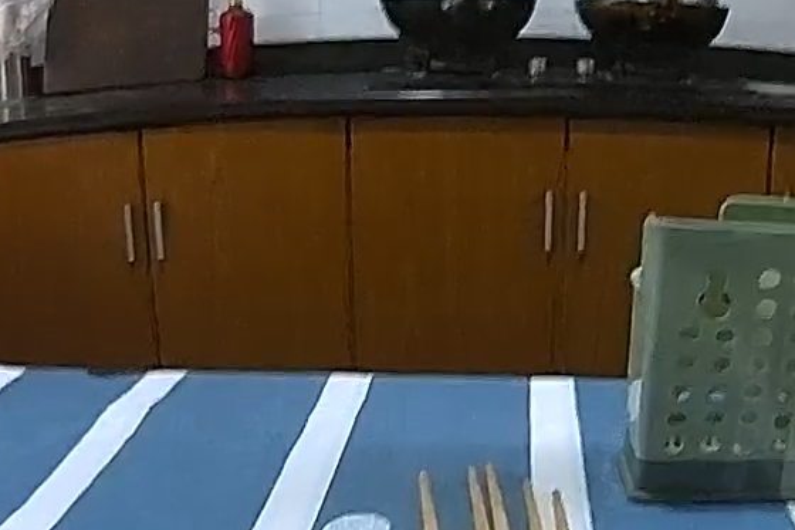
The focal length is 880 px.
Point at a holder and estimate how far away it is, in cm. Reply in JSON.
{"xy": [760, 354], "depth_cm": 40.4}
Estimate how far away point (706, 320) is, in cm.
39.5
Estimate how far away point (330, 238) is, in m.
1.53
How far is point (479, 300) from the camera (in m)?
1.58
